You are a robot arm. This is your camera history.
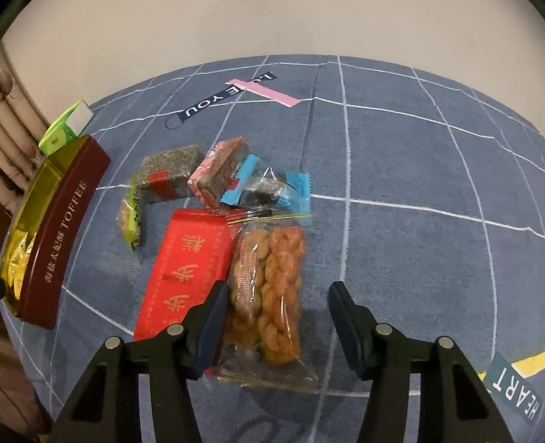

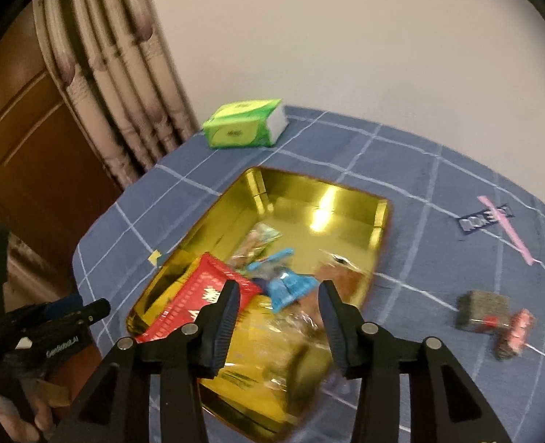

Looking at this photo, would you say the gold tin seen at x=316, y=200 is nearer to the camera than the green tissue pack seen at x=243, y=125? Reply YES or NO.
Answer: YES.
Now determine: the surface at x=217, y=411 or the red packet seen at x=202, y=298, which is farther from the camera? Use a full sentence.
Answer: Of the surface at x=217, y=411 and the red packet seen at x=202, y=298, the one with the larger depth is the red packet seen at x=202, y=298.
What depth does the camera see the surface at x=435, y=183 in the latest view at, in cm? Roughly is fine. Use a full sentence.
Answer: The surface at x=435, y=183 in the latest view has a depth from the camera of 26 cm.
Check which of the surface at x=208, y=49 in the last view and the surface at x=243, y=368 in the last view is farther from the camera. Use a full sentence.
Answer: In terms of distance to the camera, between the surface at x=208, y=49 in the last view and the surface at x=243, y=368 in the last view the larger belongs to the surface at x=208, y=49 in the last view.
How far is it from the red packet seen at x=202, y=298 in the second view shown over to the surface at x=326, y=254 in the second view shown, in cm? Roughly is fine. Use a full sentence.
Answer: Between the red packet seen at x=202, y=298 in the second view shown and the surface at x=326, y=254 in the second view shown, the distance is 13 cm.
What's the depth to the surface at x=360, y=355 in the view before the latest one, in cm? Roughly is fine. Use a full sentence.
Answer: Measured from the camera, the surface at x=360, y=355 in the view before the latest one is 6 cm away.
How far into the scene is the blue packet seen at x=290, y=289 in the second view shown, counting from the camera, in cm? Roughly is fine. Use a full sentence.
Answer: The distance from the camera to the blue packet seen at x=290, y=289 in the second view shown comes out to 18 cm.
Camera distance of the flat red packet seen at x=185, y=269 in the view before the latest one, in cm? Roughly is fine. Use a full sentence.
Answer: The depth at the flat red packet seen at x=185, y=269 in the view before the latest one is 13 cm.
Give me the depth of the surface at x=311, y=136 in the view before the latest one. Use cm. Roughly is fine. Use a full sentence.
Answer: The estimated depth of the surface at x=311, y=136 in the view before the latest one from the camera is 19 cm.
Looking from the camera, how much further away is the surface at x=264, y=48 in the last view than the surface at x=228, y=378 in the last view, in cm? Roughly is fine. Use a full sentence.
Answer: Compared with the surface at x=228, y=378 in the last view, the surface at x=264, y=48 in the last view is farther from the lens by 28 cm.
